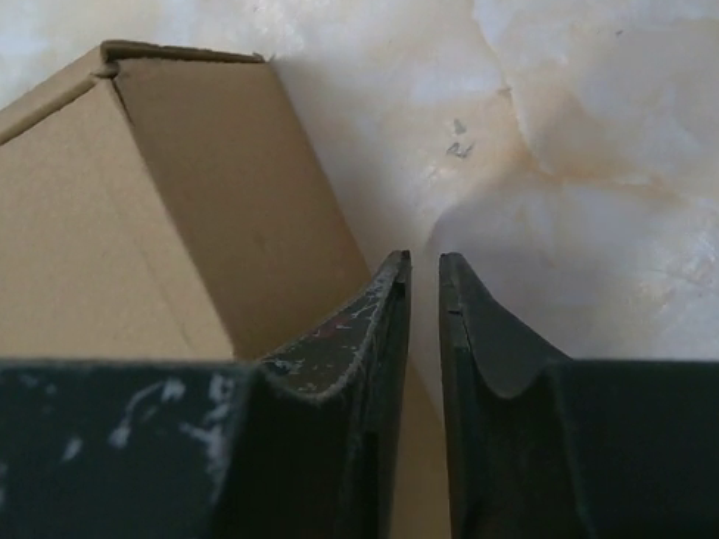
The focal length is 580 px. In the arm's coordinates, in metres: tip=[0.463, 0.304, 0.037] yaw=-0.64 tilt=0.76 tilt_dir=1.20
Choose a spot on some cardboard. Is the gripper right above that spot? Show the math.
Cardboard: pixel (151, 215)
Where the gripper would land: (429, 255)
Offset right in the picture ≈ -0.038 m
Offset up in the picture ≈ 0.021 m
Picture right, in the arm's axes = (cos(yaw), sin(yaw)) = (cos(-0.64), sin(-0.64)) = (0.802, -0.597)
Picture up, in the arm's axes = (-sin(yaw), cos(yaw)) = (0.597, 0.802)
Move = offset right × picture right + offset up × picture up = -0.038 × (0.802, -0.597) + 0.021 × (0.597, 0.802) = (-0.018, 0.040) m
New position = tip + move = (0.463, 0.304) + (-0.018, 0.040) = (0.445, 0.344) m
Distance to move = √((-0.018)² + 0.040²) = 0.044 m
Lined up (within 0.02 m)? 0.044 ≥ 0.02, so no
